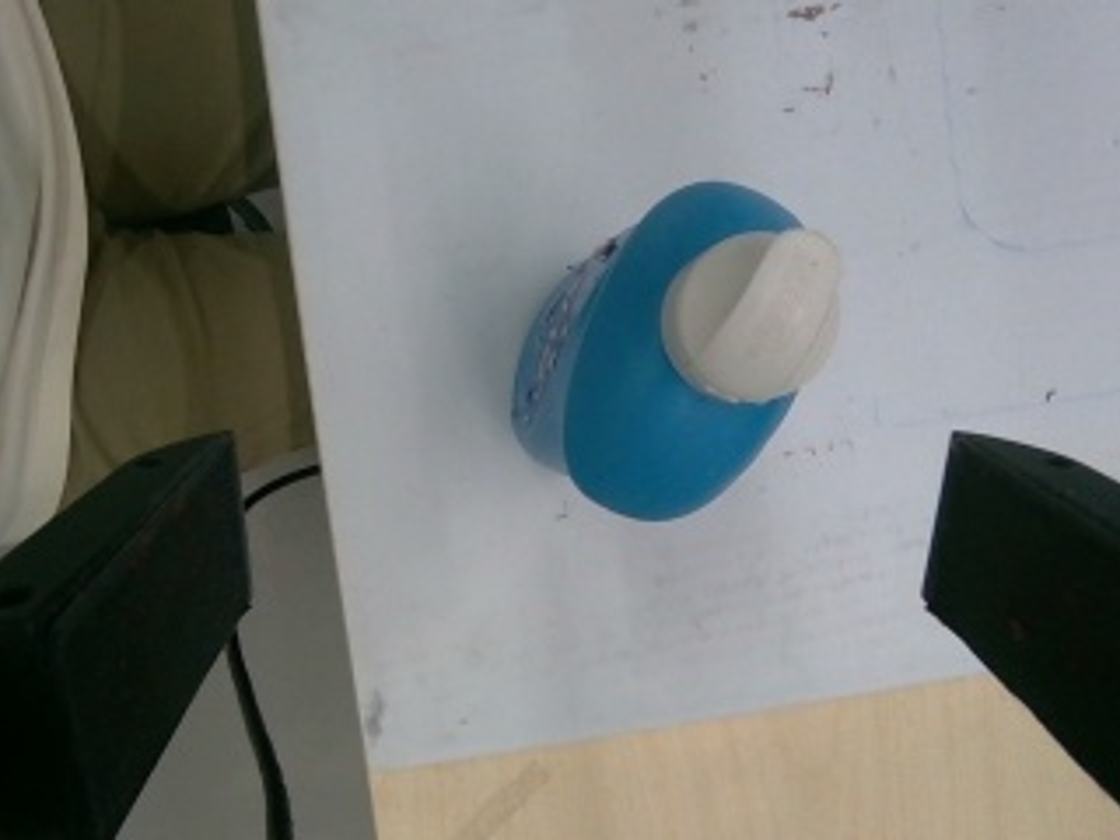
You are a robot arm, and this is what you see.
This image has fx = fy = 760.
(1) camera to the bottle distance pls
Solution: 0.146 m from the camera.
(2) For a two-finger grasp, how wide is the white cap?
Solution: roughly 0.032 m
